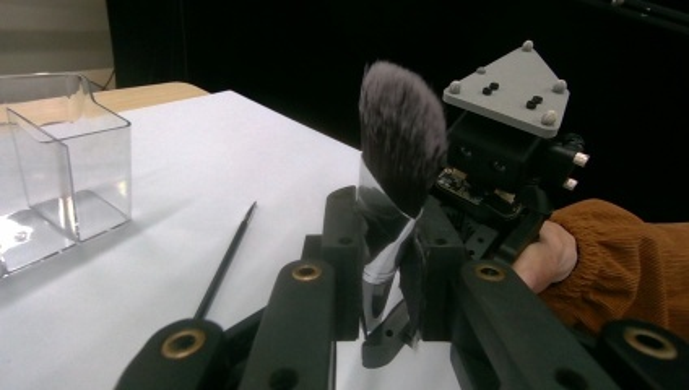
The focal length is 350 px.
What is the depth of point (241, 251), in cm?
29.3
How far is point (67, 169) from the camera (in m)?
0.215
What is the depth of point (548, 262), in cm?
19.2
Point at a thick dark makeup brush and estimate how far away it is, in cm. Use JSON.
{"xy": [385, 166], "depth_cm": 7.5}
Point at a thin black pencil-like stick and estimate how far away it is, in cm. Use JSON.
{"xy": [203, 306], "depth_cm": 23.6}
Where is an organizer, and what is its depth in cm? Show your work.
Position in the image: (59, 207)
Endpoints: (65, 73), (65, 249)
Size in the image = 249 - 73 = 176 px
Physical size ≈ 12.1 cm
Distance = focal length × physical size / size in the image = 350 × 12.1 / 176 = 24.1 cm
